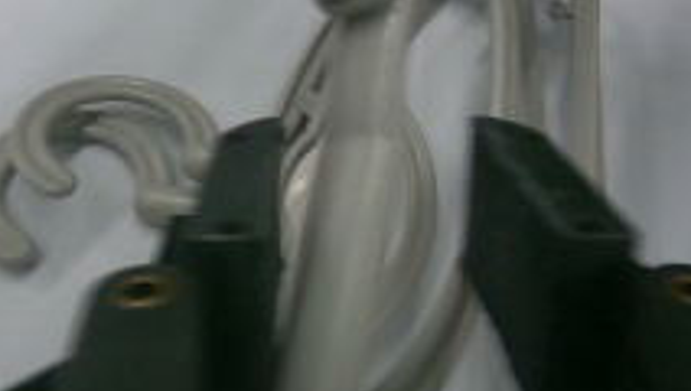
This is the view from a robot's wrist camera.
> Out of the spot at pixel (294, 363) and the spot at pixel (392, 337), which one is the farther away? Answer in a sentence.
The spot at pixel (392, 337) lies farther out.
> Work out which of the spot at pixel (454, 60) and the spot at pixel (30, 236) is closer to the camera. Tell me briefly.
the spot at pixel (30, 236)
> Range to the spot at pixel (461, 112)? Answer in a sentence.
That's 0.284 m.
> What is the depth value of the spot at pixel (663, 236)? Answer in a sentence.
It's roughly 0.267 m from the lens.
